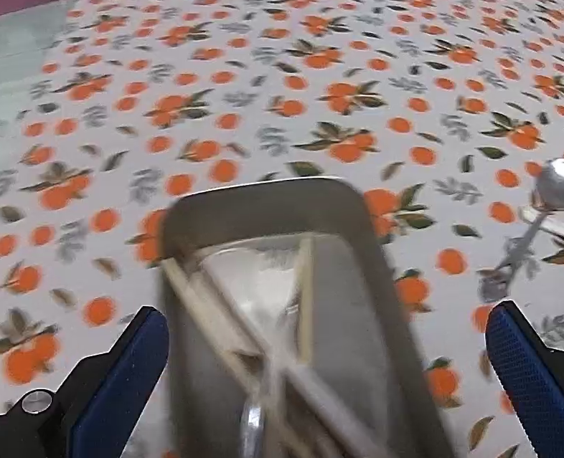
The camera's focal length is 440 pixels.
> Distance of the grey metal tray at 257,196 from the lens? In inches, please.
Roughly 10.5 inches
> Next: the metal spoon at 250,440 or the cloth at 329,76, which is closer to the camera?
The metal spoon
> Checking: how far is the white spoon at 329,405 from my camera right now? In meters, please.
Roughly 0.222 meters
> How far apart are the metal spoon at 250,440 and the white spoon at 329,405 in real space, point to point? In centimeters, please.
Roughly 4.9 centimeters
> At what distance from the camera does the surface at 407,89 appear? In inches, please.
Roughly 15.9 inches
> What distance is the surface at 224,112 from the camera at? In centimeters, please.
Roughly 38.2 centimeters
